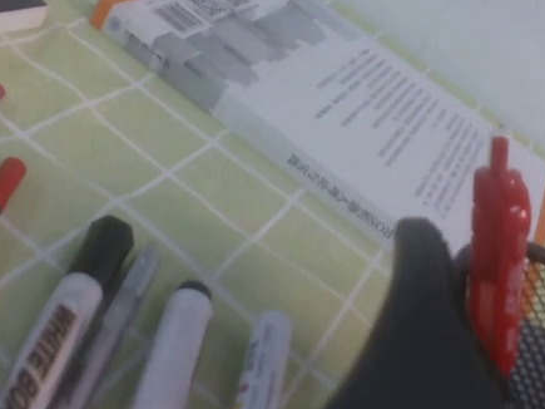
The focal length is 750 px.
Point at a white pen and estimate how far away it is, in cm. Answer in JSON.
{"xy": [163, 389], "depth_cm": 22.9}
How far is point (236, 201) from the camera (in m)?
0.34
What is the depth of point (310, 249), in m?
0.34
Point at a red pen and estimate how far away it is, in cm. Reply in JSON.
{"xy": [500, 216], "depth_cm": 18.1}
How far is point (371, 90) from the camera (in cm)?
46.5
